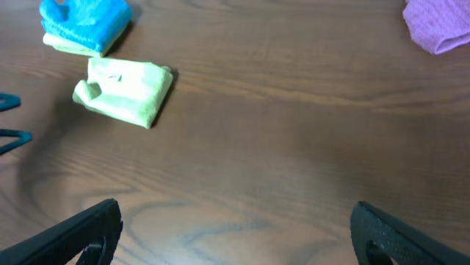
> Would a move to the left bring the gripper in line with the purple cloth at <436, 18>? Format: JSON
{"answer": false}
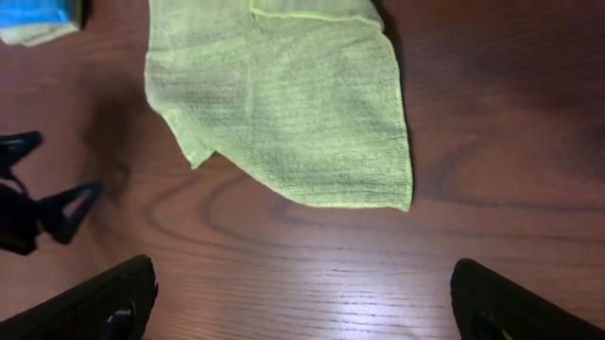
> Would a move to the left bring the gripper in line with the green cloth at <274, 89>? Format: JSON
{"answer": true}
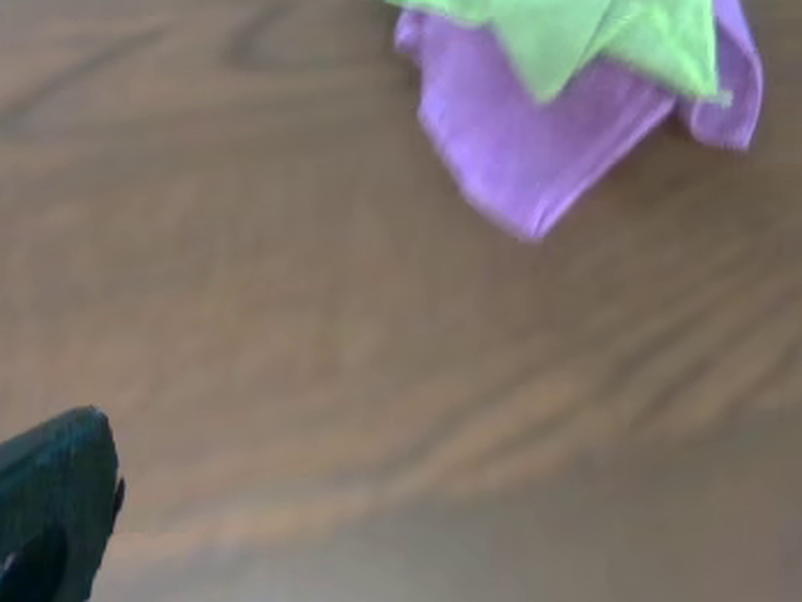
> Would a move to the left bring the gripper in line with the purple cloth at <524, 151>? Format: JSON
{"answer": false}
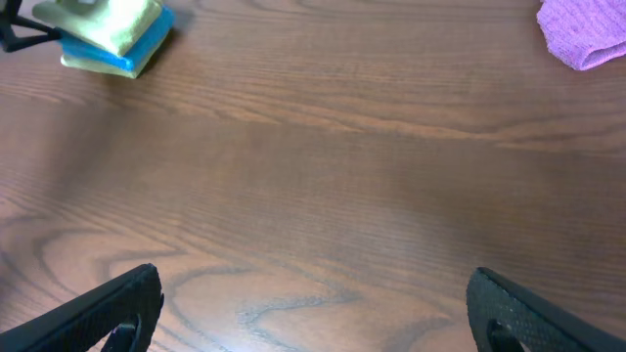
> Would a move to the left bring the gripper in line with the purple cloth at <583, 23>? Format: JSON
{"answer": false}
